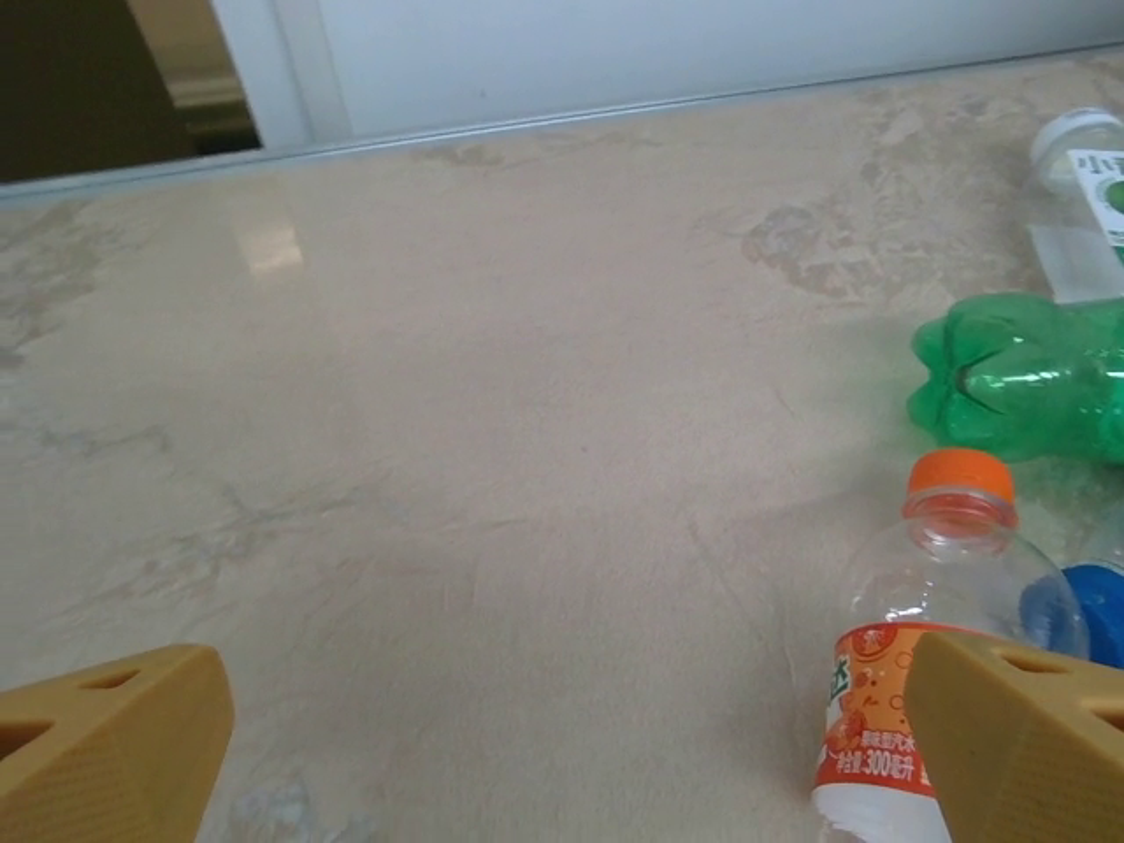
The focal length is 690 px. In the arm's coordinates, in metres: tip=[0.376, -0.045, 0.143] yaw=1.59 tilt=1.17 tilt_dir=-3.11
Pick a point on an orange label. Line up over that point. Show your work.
Orange label: pixel (868, 742)
Where the gripper would land: (567, 839)
Offset right in the image ≈ 0.072 m
Offset up in the image ≈ 0.013 m
Image right, in the arm's axes = (cos(yaw), sin(yaw)) = (cos(1.59), sin(1.59)) = (-0.019, 1.000)
Image up, in the arm's axes = (-sin(yaw), cos(yaw)) = (-1.000, -0.019)
Move = offset right × image right + offset up × image up = 0.072 × (-0.019, 1.000) + 0.013 × (-1.000, -0.019) = (-0.014, 0.072) m
New position = tip + move = (0.376, -0.045) + (-0.014, 0.072) = (0.362, 0.027) m
Distance to move = √((-0.014)² + 0.072²) = 0.073 m
Lined up to begin with (within 0.02 m)? 0.073 ≥ 0.02, so no
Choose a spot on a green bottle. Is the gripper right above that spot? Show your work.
Green bottle: pixel (1024, 385)
Where the gripper would land: (567, 839)
Offset right in the image ≈ 0.154 m
Offset up in the image ≈ 0.123 m
Image right, in the arm's axes = (cos(yaw), sin(yaw)) = (cos(1.59), sin(1.59)) = (-0.019, 1.000)
Image up, in the arm's axes = (-sin(yaw), cos(yaw)) = (-1.000, -0.019)
Move = offset right × image right + offset up × image up = 0.154 × (-0.019, 1.000) + 0.123 × (-1.000, -0.019) = (-0.126, 0.152) m
New position = tip + move = (0.376, -0.045) + (-0.126, 0.152) = (0.250, 0.107) m
Distance to move = √((-0.126)² + 0.152²) = 0.197 m
Lined up (within 0.02 m)? 0.197 ≥ 0.02, so no
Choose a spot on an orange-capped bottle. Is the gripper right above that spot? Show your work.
Orange-capped bottle: pixel (951, 566)
Where the gripper would land: (567, 839)
Offset right in the image ≈ 0.112 m
Offset up in the image ≈ 0.062 m
Image right, in the arm's axes = (cos(yaw), sin(yaw)) = (cos(1.59), sin(1.59)) = (-0.019, 1.000)
Image up, in the arm's axes = (-sin(yaw), cos(yaw)) = (-1.000, -0.019)
Move = offset right × image right + offset up × image up = 0.112 × (-0.019, 1.000) + 0.062 × (-1.000, -0.019) = (-0.064, 0.111) m
New position = tip + move = (0.376, -0.045) + (-0.064, 0.111) = (0.312, 0.066) m
Distance to move = √((-0.064)² + 0.111²) = 0.128 m
Lined up (within 0.02 m)? 0.128 ≥ 0.02, so no
